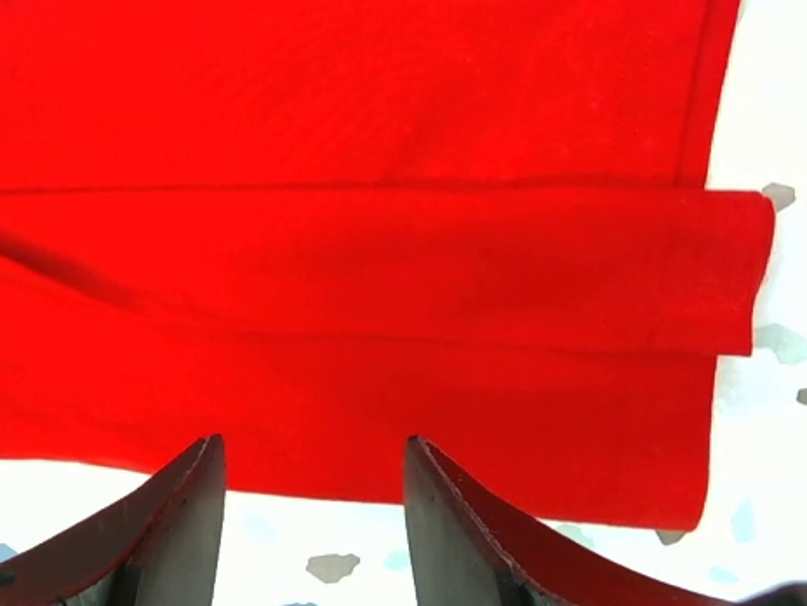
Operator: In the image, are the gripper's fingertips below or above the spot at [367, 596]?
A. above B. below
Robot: A.
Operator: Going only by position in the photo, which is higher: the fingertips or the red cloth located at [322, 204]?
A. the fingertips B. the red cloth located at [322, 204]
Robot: B.
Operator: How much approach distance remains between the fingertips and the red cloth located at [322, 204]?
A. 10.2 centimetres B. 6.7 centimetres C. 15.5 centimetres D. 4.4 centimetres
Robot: A.
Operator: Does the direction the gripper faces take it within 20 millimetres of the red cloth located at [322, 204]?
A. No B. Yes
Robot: B.
